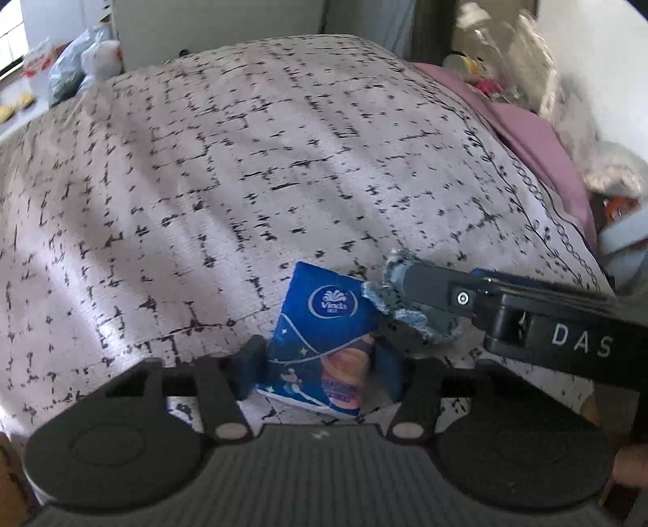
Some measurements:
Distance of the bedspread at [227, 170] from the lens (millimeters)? 210 millimeters
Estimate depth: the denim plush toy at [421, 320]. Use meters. 0.150 meters
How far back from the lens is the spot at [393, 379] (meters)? 0.101 meters
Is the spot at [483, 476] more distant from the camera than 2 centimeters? yes
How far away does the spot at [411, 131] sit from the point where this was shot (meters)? 0.253 meters
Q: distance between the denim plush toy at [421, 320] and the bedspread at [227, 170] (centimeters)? 16.9 centimeters
